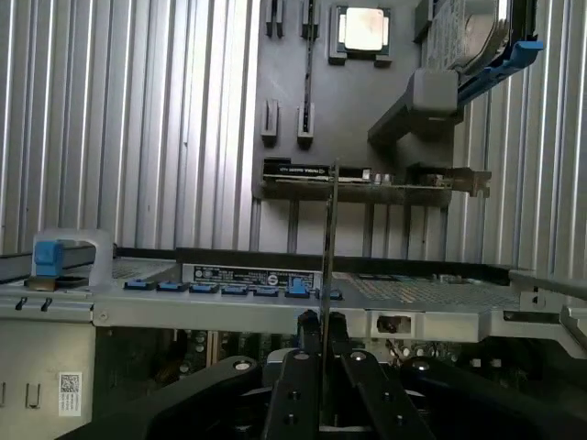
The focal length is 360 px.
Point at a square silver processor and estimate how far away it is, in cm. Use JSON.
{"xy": [363, 27], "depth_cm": 35.3}
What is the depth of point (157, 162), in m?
0.370
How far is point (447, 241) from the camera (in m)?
0.381
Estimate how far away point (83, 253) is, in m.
0.305
